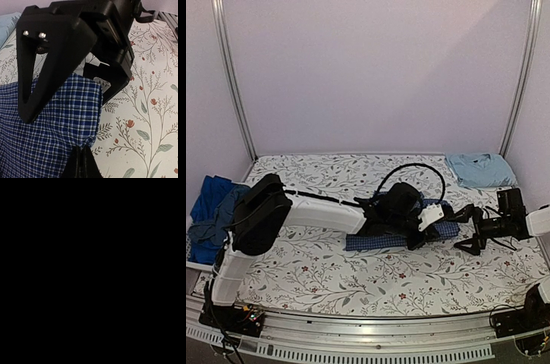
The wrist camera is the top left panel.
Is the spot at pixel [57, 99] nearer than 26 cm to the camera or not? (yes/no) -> yes
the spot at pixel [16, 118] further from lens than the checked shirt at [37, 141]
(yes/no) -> yes
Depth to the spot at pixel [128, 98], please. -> about 19.4 cm
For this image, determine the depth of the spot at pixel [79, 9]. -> about 7.0 cm
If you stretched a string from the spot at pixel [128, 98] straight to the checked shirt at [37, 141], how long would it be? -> about 14.4 cm
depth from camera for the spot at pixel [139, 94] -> about 19.6 cm
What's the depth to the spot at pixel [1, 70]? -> about 24.1 cm
